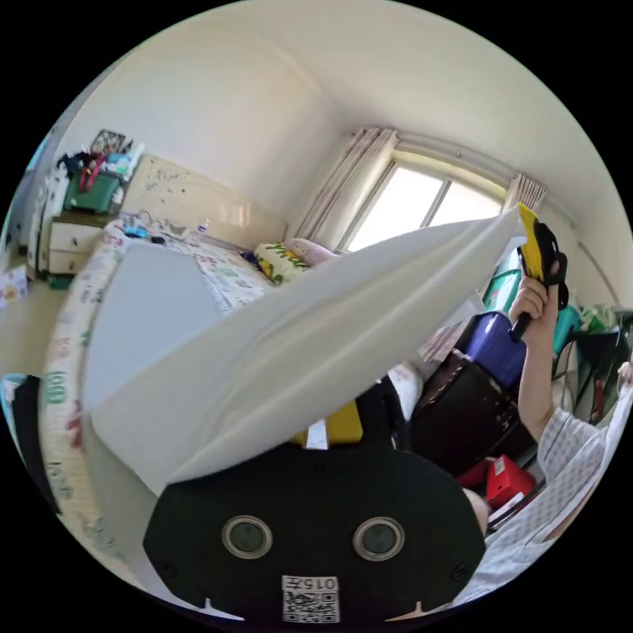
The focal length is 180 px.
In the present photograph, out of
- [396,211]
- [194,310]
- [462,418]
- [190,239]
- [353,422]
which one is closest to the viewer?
[353,422]

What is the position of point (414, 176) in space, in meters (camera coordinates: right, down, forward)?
(1.233, -1.915, 1.762)

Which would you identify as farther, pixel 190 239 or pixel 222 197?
pixel 222 197

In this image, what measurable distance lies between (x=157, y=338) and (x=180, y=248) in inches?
40.65

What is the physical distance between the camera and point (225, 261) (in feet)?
4.258

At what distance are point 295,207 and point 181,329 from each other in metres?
2.372

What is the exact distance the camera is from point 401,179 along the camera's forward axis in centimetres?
184.6

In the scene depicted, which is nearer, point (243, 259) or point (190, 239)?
point (190, 239)

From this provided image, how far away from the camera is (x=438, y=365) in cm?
133.5

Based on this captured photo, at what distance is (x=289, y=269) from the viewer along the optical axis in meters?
1.461

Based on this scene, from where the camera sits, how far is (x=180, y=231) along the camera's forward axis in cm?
110.5

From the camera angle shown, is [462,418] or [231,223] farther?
[231,223]

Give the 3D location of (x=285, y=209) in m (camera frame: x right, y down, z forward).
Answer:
(-0.446, -1.506, 2.149)

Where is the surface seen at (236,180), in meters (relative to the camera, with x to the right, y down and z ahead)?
(-0.877, -1.509, 1.486)

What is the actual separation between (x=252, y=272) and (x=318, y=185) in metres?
1.564

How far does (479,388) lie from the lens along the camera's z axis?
27.89 inches

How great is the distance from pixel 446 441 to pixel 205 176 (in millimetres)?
2769

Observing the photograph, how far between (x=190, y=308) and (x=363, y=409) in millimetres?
669

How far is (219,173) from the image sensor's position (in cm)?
130.8

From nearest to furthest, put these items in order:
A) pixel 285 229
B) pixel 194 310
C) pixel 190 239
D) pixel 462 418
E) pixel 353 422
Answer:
pixel 353 422 < pixel 194 310 < pixel 462 418 < pixel 190 239 < pixel 285 229

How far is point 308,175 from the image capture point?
78.53 inches

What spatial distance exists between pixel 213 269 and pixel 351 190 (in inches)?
70.97

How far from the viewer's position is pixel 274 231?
2.228m
